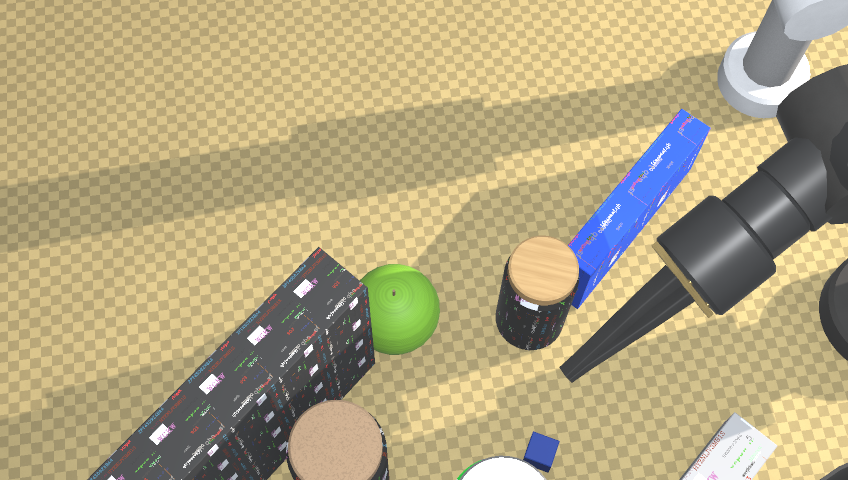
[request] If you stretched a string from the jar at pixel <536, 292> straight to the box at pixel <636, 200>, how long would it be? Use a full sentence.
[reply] From the jar at pixel <536, 292> to the box at pixel <636, 200> it is 6.1 inches.
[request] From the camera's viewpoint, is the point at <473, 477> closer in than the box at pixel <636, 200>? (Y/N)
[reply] Y.
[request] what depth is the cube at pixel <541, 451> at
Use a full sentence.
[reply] Judging by eye, the cube at pixel <541, 451> is 40.0 inches from the camera.
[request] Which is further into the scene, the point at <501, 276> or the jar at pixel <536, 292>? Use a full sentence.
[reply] In terms of distance to the camera, between the point at <501, 276> and the jar at pixel <536, 292> the larger belongs to the point at <501, 276>.
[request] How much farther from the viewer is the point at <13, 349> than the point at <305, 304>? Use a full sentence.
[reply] The front-to-back separation from the point at <305, 304> back to the point at <13, 349> is 7.6 inches.
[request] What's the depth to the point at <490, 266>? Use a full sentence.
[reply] The photo places the point at <490, 266> at a depth of 43.9 inches.
